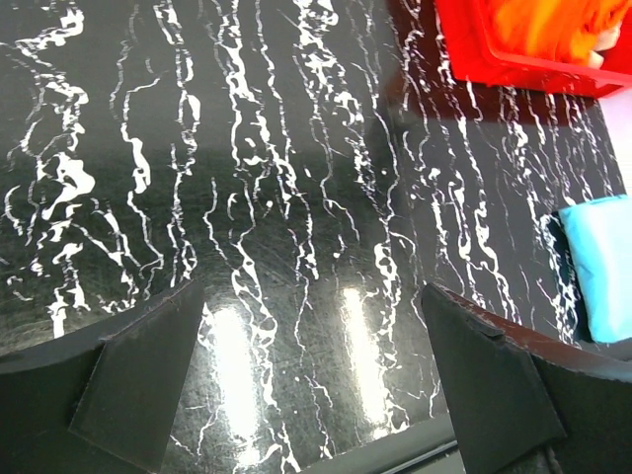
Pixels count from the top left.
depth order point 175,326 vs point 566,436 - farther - Point 175,326
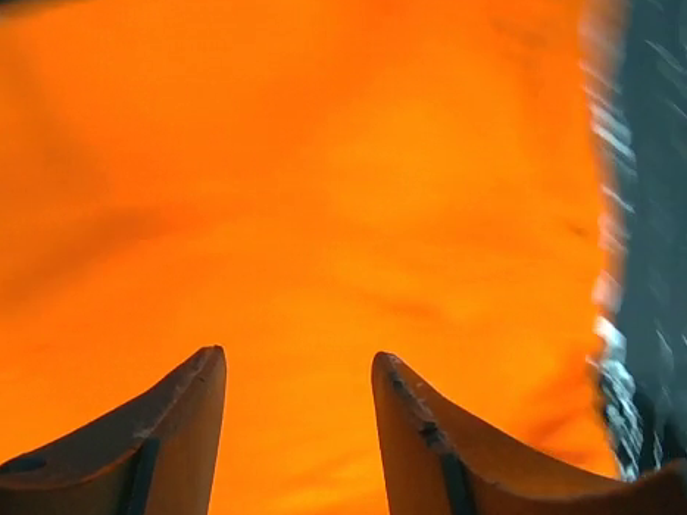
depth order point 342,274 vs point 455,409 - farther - Point 342,274
